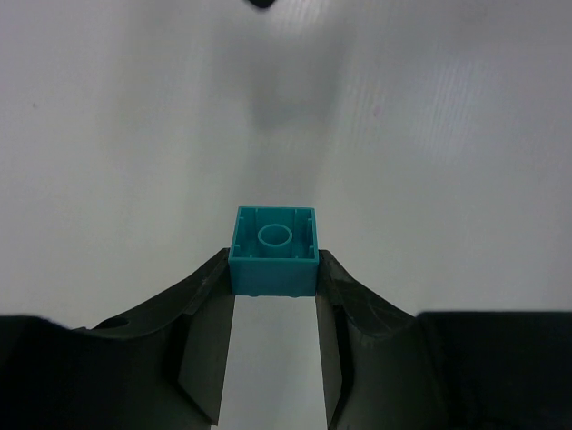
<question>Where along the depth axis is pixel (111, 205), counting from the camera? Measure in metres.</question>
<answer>Pixel (111, 205) is at a depth of 0.272 metres.</answer>
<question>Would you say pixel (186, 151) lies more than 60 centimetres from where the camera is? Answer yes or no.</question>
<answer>no</answer>
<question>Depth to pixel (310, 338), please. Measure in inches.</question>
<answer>From the viewpoint of this photo, pixel (310, 338) is 11.6 inches away.</answer>
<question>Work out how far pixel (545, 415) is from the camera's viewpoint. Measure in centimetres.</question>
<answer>In this image, the depth of pixel (545, 415) is roughly 2.8 centimetres.</answer>
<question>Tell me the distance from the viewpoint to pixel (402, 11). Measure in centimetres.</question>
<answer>The estimated depth of pixel (402, 11) from the camera is 26.0 centimetres.</answer>
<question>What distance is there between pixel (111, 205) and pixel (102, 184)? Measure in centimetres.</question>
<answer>Taking depth into account, pixel (111, 205) and pixel (102, 184) are 1.7 centimetres apart.</answer>
